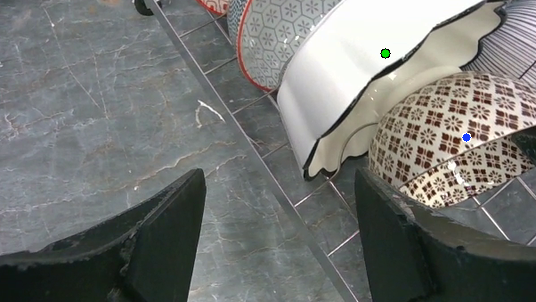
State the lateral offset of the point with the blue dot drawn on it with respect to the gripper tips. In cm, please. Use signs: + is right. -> 8.1
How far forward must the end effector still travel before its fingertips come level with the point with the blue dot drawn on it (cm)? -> 1.2
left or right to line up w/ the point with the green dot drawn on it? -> right
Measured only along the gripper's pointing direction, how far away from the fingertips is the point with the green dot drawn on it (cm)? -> 3.1
